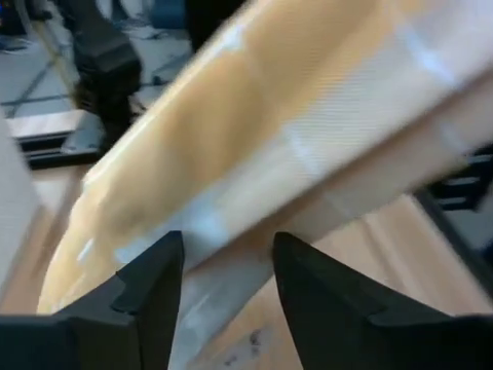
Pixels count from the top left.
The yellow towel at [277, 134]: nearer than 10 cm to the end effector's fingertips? Yes.
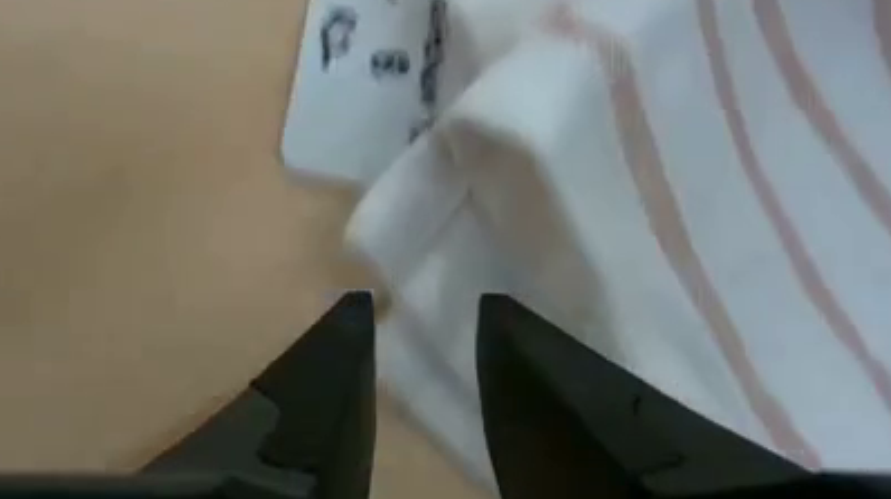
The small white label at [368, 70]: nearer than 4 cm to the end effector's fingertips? No.
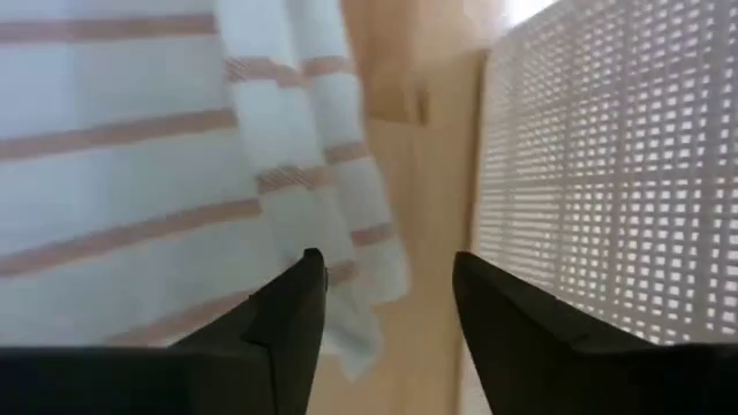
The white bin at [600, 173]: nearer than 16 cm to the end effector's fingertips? Yes.
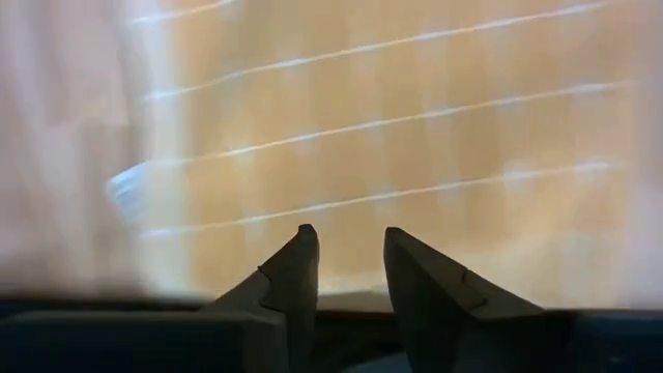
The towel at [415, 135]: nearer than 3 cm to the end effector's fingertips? No.
